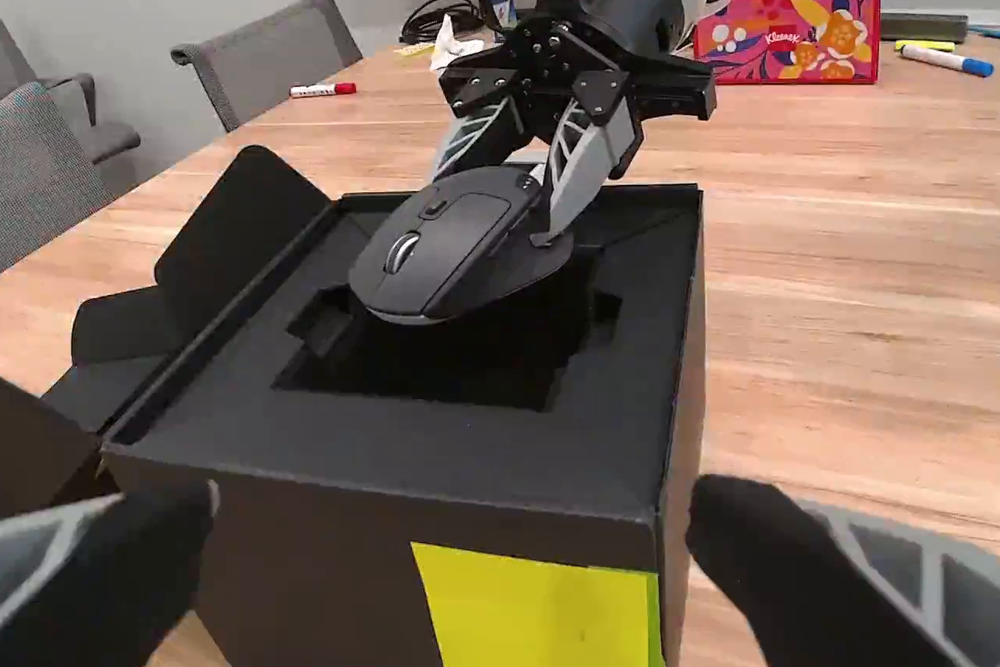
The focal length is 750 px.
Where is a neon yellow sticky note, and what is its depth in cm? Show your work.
Pixel: (538, 631)
Endpoints: (431, 622), (659, 650)
Size in pixels = √((659 - 431)² + (650 - 622)²) = 230 px
True size ≈ 8.0 cm
Depth = focal length · true size / size in pixels = 750 · 8.0 / 230 = 26.1 cm
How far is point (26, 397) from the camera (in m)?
0.282
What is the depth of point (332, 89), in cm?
129.0
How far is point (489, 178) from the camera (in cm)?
32.2
